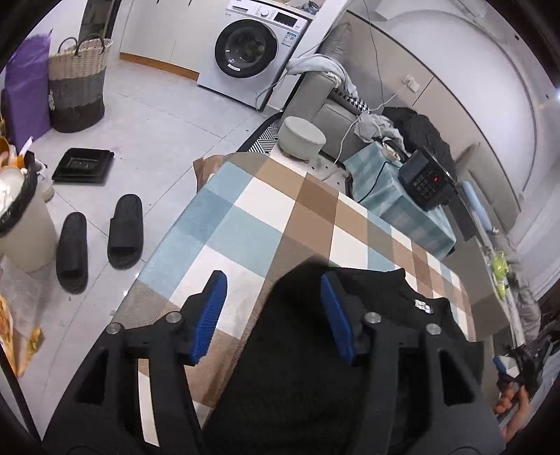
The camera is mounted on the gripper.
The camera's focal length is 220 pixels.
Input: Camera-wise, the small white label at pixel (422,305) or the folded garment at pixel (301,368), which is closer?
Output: the folded garment
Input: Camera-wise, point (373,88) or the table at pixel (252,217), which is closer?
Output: the table at pixel (252,217)
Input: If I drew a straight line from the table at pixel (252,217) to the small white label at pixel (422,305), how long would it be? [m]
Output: 0.313 m
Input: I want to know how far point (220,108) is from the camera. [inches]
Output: 54.3 in
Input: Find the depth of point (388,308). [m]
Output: 0.237 m
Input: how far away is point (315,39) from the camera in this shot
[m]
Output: 1.077 m
